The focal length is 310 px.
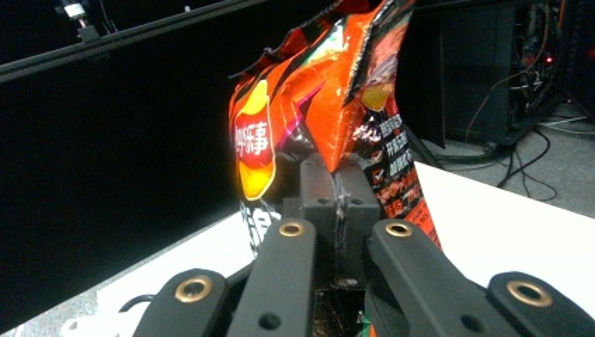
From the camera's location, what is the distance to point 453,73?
133.9 centimetres

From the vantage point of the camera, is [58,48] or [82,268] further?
[82,268]

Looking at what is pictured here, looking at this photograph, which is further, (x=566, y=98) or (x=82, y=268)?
(x=566, y=98)

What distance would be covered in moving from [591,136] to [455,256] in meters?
1.683

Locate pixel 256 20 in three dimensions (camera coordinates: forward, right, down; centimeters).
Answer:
(107.6, -14.4, -52.2)

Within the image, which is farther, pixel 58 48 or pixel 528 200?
pixel 58 48

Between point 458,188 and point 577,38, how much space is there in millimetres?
1675

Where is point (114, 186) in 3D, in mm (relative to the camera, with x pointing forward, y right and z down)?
(1052, -633, 63)

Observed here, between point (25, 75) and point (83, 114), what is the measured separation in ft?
0.526

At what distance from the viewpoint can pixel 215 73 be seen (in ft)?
3.527

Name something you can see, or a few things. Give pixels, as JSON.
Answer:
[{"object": "crisp bag", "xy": [316, 118]}]

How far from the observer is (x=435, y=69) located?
50.31 inches

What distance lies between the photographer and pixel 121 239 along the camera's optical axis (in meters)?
1.126

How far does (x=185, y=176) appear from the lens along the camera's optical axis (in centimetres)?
115.3

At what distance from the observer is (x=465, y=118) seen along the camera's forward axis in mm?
1437

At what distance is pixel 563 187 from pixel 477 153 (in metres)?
0.388

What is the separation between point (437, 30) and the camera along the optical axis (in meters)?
1.196

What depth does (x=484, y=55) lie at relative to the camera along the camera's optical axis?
1250mm
